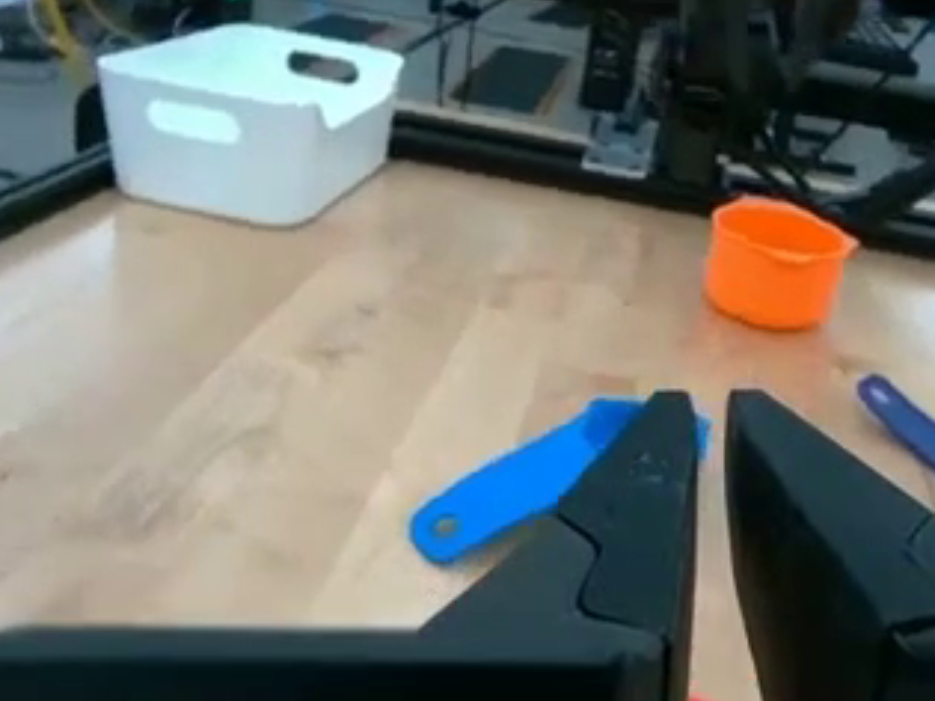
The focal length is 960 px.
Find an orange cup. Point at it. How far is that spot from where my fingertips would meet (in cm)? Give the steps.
Where the fingertips would meet: pixel (703, 446), depth ≈ 11.0 cm
Orange cup: pixel (788, 274), depth ≈ 56.3 cm
Forward = object depth - fingertip depth = 56.3 - 11.0 = 45.3 cm
Right of the fingertips ≈ 9.2 cm
Down from the fingertips ≈ -2.1 cm
Straight-line distance = √(forward² + right² + down²) = √(45.3² + 9.2² + (-2.1)²) = 46.3 cm
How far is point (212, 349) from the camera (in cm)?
45.2
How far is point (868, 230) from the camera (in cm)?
74.9
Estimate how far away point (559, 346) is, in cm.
51.4
